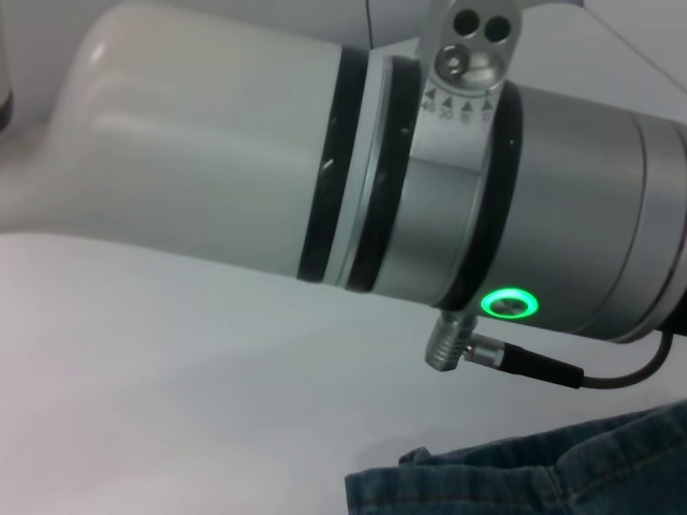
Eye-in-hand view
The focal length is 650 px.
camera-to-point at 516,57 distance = 0.56 meters.
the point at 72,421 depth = 0.37 meters.
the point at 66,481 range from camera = 0.35 meters.
